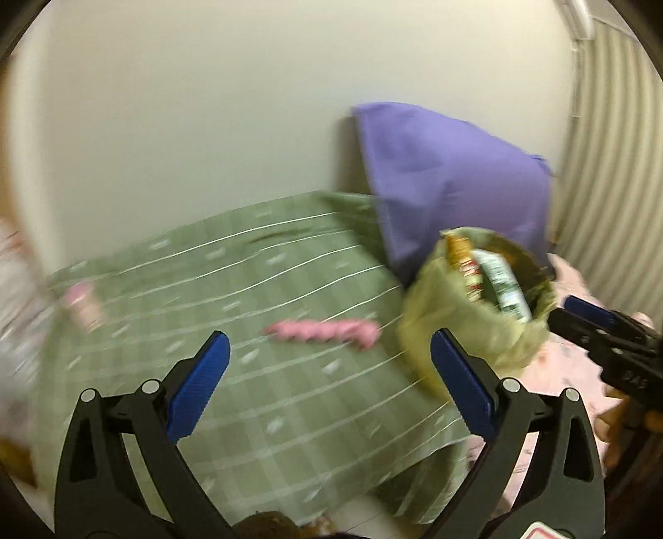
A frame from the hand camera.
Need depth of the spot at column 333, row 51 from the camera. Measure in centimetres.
31.7 centimetres or so.
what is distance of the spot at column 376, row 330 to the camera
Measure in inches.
I'd say 12.9 inches.
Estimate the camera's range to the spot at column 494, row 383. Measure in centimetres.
Looks like 6.8 centimetres.
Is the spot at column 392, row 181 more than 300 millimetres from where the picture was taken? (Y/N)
Y
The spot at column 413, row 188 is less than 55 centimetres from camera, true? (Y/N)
Y
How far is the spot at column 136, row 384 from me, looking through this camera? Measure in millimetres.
Around 228 millimetres.
